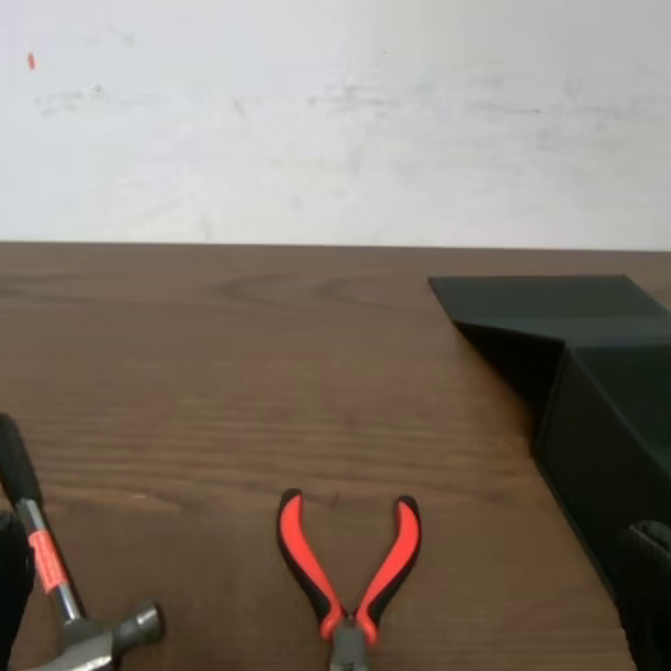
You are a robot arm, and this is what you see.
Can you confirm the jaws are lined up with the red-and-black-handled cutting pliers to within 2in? no
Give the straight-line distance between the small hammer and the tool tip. approximately 7.6in
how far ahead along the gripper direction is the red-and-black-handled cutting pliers approximately 4.2in
